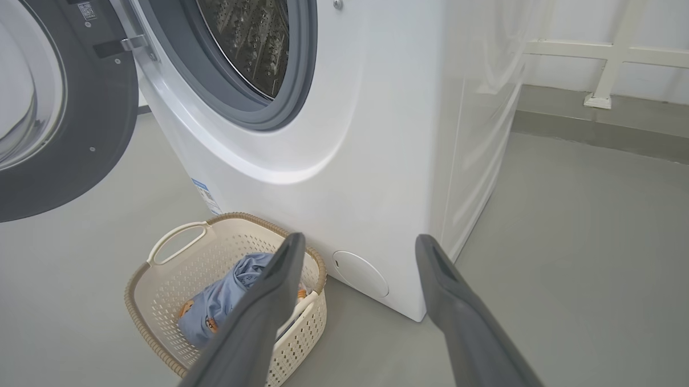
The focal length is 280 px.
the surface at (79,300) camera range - 0.606 metres
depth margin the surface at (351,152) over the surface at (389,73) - 0.073 metres
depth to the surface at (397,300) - 0.429 metres
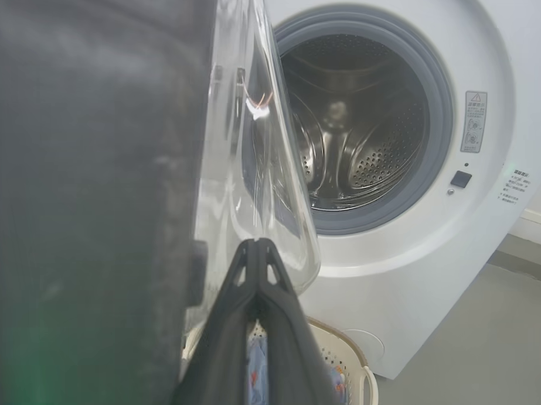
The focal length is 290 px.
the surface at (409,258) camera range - 0.476 metres
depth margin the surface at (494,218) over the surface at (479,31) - 0.067 metres
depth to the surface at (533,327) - 0.904 metres
